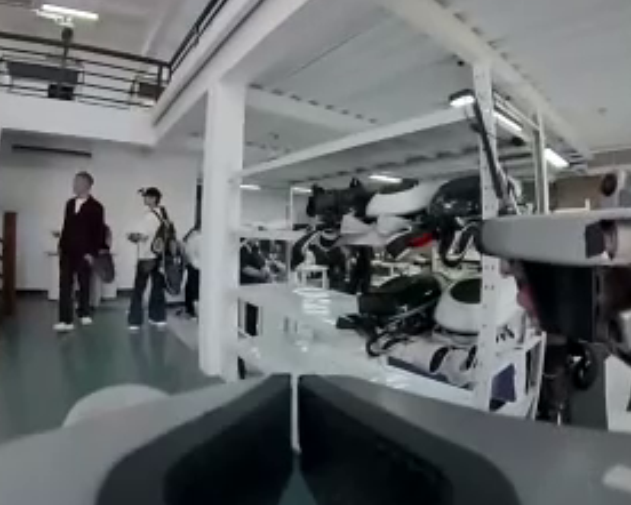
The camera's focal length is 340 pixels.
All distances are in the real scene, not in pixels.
line length point 184,69 to point 195,106: 41 centimetres
point 51,131 to point 101,355 dist: 314 centimetres
sensor-to-point 184,69 distance: 307 centimetres
